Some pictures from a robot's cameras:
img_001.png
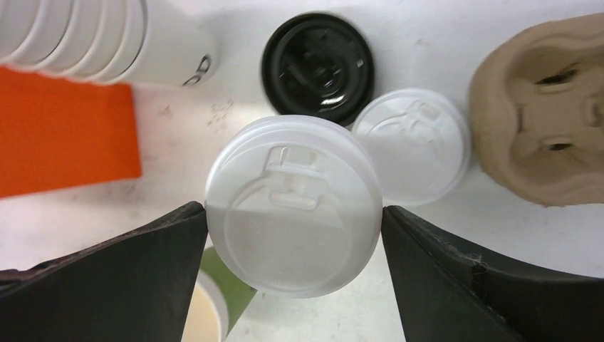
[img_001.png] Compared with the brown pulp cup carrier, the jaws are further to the left in the image.
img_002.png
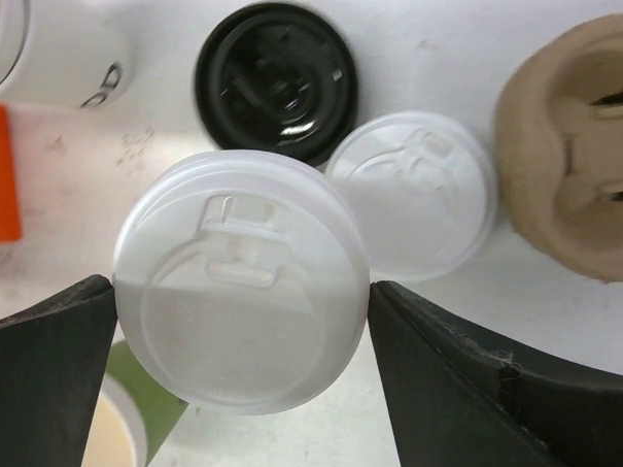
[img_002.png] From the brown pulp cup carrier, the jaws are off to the left as seen in the photo.
